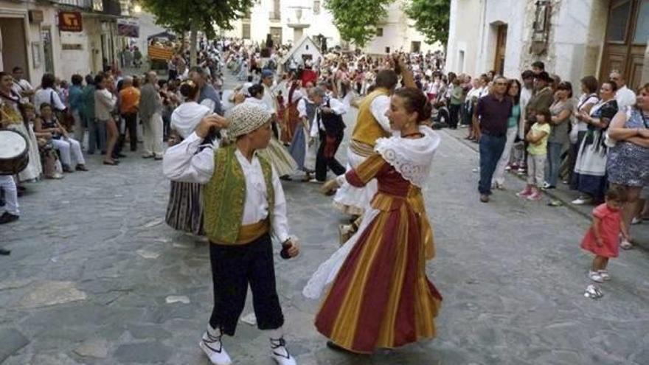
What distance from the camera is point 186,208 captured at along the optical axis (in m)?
5.95

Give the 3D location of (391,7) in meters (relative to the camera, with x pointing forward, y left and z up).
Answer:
(48.62, -5.49, 14.37)

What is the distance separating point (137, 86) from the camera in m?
11.7

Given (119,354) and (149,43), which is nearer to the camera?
(119,354)

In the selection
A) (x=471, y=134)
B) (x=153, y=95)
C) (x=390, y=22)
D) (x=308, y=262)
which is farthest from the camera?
(x=390, y=22)

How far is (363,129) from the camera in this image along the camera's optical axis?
19.0 feet

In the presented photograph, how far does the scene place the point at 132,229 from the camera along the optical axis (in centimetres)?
652

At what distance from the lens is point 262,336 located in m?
4.18

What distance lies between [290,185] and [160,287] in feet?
13.3

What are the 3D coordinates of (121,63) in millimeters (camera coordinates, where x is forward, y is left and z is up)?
(32812, 11269, 6586)

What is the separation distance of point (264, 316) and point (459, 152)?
9377 mm

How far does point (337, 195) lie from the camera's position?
6457 millimetres

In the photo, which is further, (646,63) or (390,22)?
(390,22)

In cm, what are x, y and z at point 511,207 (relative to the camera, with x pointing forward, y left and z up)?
(795, -251, -34)

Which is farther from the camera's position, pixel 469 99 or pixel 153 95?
pixel 469 99

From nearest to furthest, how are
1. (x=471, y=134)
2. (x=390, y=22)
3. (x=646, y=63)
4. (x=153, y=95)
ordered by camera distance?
(x=646, y=63)
(x=153, y=95)
(x=471, y=134)
(x=390, y=22)

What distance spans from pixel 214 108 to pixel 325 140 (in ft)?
6.59

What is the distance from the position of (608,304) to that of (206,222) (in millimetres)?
3476

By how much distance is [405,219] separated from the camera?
3629 mm

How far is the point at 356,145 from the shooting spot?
5.88 meters

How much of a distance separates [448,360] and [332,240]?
2.54 metres

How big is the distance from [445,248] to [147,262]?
2995 millimetres

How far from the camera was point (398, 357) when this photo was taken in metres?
3.92
